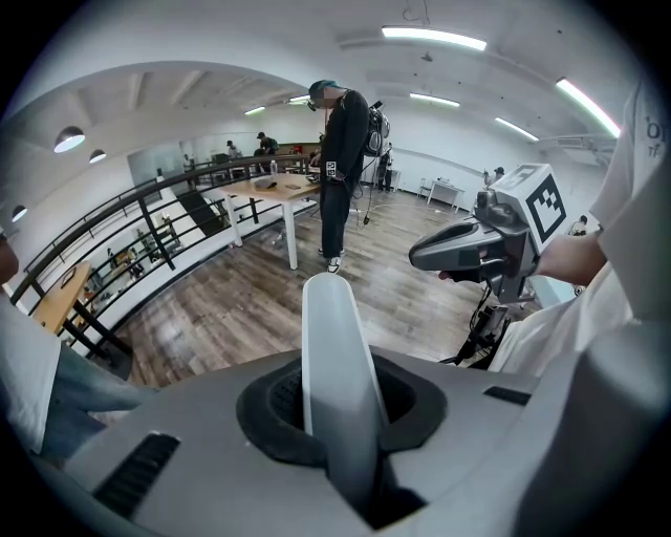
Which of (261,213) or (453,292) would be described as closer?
(453,292)

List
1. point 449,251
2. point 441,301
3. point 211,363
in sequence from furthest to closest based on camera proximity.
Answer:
point 441,301
point 211,363
point 449,251

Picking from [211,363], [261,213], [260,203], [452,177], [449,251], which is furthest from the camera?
[452,177]

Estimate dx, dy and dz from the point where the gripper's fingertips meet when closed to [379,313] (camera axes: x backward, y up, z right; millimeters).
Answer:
(-1178, -325, 350)

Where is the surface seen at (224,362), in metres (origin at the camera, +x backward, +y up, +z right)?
(-0.851, -0.641, -0.761)

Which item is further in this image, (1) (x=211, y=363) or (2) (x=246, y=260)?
(2) (x=246, y=260)

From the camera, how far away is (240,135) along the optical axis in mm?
5112

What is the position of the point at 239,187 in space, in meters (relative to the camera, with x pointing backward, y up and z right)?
(-1.447, 0.882, -1.052)

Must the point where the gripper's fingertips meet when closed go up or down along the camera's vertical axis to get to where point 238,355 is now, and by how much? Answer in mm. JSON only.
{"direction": "down", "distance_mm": 546}

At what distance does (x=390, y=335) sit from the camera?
1.135m

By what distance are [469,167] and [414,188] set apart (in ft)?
6.932

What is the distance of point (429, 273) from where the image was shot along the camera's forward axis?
5.786 feet

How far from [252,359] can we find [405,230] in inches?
111.27

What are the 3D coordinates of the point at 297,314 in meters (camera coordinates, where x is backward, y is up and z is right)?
(-1.223, -0.368, -0.317)

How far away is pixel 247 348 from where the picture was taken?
0.957 meters

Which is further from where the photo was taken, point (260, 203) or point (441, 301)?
point (260, 203)

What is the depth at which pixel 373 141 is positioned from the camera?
1052mm

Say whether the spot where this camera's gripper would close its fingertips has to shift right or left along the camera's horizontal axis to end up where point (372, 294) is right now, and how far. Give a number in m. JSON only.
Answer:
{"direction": "right", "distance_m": 0.329}

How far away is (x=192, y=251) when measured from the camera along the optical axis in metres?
1.573

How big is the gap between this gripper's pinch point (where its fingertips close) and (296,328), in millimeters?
1136

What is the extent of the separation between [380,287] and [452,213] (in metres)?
4.575

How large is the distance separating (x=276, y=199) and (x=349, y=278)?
0.996 metres

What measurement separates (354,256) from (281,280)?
35.67 inches

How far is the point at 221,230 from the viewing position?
1.961m

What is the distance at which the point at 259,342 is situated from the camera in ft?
3.303

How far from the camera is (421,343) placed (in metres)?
1.079

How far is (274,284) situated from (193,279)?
952 mm
